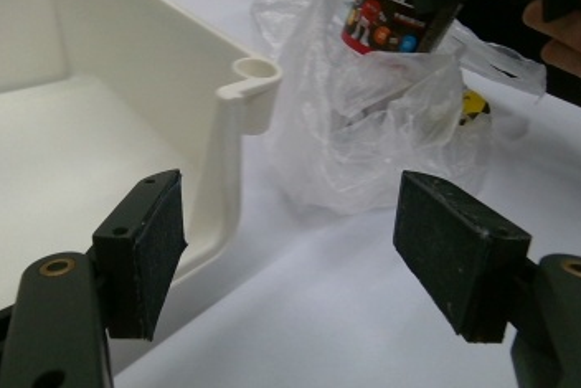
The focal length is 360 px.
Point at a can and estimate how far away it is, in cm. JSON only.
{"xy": [387, 27], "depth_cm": 22.1}
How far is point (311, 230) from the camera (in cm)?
18.9
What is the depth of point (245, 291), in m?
0.158
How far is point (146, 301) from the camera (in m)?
0.073
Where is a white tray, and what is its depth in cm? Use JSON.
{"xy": [78, 91], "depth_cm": 24.3}
